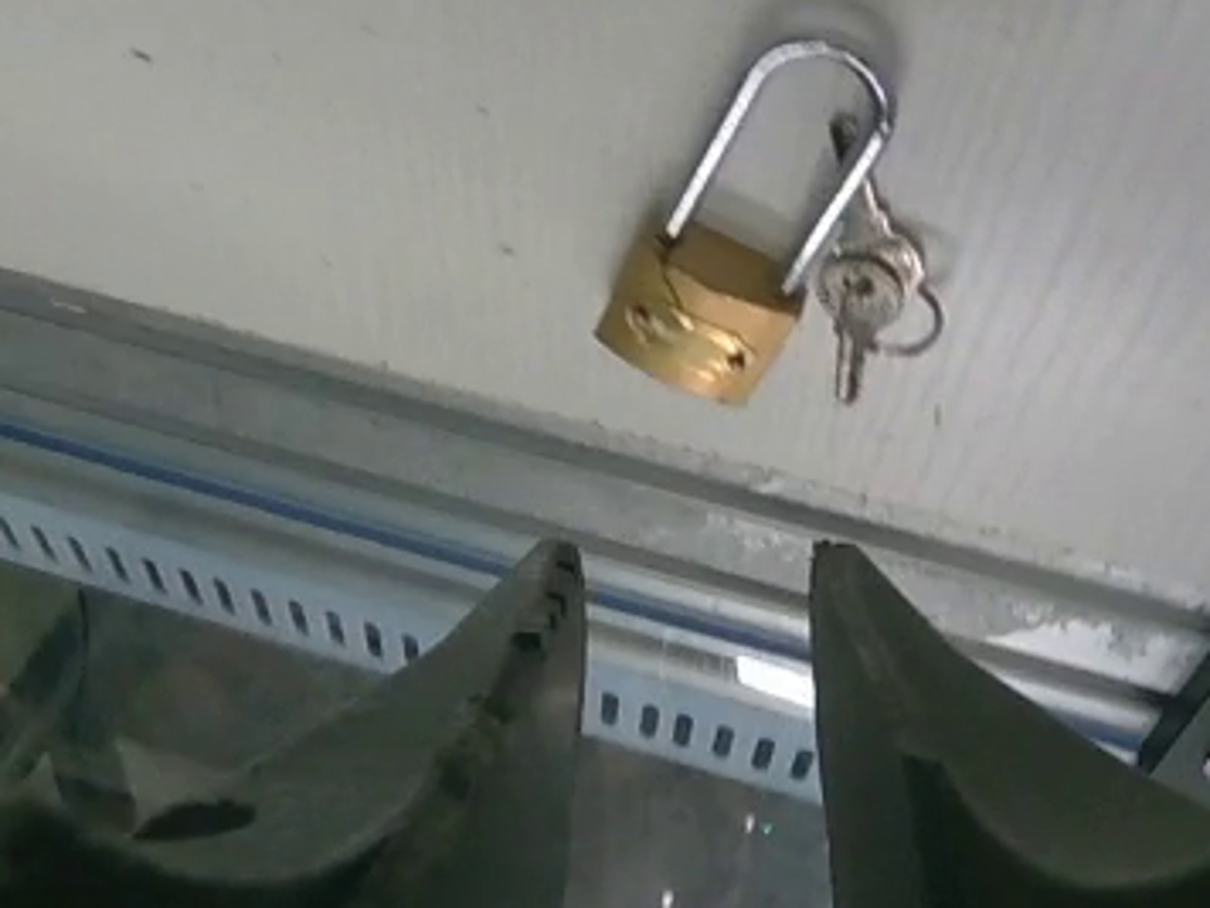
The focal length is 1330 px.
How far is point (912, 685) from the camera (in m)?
0.099
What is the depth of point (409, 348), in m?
0.265
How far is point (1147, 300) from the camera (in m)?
0.213
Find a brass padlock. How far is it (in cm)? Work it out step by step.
Location: (701, 311)
Endpoints: (690, 177), (818, 254)
Size in the image = √((818 − 690)² + (254 − 177)²) = 149 px
Physical size ≈ 2.4 cm
Depth = focal length × physical size ÷ size in the image = 1330 × 2.4 ÷ 149 = 21.4 cm
